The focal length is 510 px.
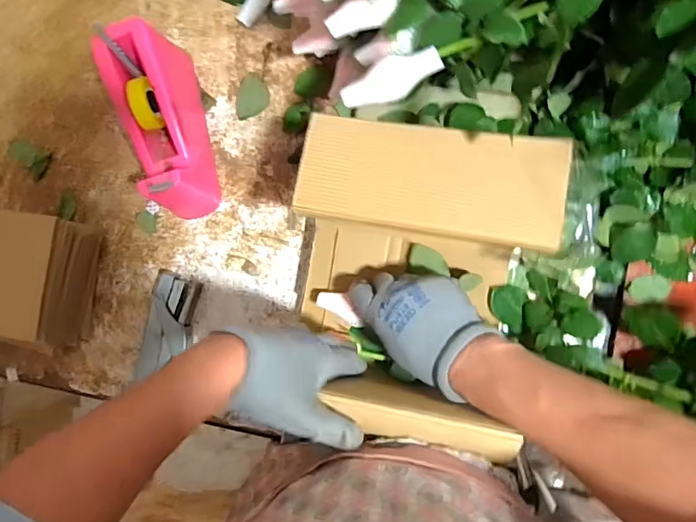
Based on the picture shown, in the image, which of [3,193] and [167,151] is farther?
[3,193]

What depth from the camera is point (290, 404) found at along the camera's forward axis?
1.224ft

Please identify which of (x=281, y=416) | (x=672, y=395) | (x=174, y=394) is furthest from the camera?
(x=672, y=395)

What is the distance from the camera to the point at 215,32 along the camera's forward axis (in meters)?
0.594

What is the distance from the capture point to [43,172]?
0.607m

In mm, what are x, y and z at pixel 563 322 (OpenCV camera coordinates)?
(211, 60, 524)

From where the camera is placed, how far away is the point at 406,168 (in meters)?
0.421

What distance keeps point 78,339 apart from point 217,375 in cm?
33.8

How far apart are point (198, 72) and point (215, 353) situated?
390mm

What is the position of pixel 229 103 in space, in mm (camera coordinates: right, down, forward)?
(-144, -190, 594)

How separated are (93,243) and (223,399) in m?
0.336

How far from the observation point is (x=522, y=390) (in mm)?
392

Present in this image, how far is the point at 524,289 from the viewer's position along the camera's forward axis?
1.802 ft

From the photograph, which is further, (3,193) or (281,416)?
(3,193)

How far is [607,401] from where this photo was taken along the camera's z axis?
357 millimetres

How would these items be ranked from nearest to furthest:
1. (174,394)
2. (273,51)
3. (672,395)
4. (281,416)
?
1. (174,394)
2. (281,416)
3. (672,395)
4. (273,51)

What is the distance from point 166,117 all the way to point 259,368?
30.4 cm

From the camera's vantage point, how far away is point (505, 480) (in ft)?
1.382

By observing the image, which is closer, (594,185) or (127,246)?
(594,185)

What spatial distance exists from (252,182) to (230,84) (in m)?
0.120

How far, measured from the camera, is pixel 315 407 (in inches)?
15.25

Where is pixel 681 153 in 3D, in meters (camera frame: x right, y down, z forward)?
(0.331, -0.108, 0.537)

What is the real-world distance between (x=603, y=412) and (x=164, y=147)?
1.536 feet
